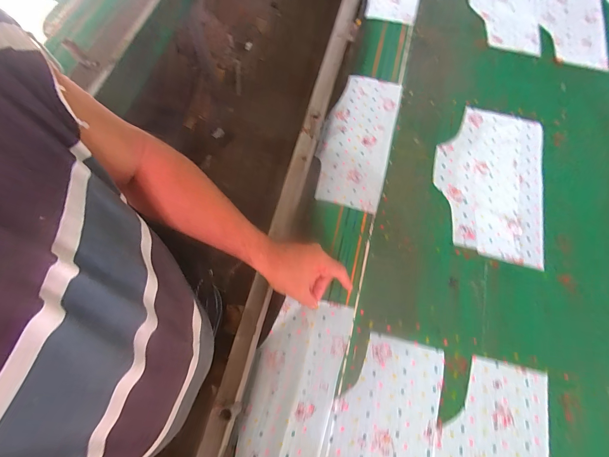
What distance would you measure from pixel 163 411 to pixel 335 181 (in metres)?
0.463

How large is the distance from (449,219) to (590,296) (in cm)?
27.1

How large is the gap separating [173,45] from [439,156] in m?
1.349

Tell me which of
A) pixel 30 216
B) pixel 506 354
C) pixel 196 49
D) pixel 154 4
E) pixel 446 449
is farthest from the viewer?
pixel 196 49

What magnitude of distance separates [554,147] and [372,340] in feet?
1.991

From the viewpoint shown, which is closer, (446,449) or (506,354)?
(446,449)

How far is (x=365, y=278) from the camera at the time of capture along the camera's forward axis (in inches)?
20.90

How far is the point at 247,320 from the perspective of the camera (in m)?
0.509

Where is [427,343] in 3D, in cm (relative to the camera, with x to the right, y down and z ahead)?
(20.5, 19.1, 49.8)

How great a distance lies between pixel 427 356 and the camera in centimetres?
49.1

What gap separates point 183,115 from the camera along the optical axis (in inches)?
59.71

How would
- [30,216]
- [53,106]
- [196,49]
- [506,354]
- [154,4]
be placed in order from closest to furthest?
[30,216] < [53,106] < [506,354] < [154,4] < [196,49]

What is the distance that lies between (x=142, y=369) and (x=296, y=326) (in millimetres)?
261

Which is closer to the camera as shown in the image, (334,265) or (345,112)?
(334,265)

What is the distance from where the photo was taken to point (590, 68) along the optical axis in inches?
28.62

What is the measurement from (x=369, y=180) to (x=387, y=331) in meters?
0.289

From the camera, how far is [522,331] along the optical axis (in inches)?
20.07

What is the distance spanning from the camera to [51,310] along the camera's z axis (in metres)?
0.211

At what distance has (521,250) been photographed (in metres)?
0.558

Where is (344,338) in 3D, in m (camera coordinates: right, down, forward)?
(0.066, 0.183, 0.497)

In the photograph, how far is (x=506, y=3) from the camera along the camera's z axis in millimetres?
823

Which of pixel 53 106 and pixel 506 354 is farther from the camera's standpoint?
pixel 506 354

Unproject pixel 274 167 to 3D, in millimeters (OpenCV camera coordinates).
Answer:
(-180, -370, 1815)
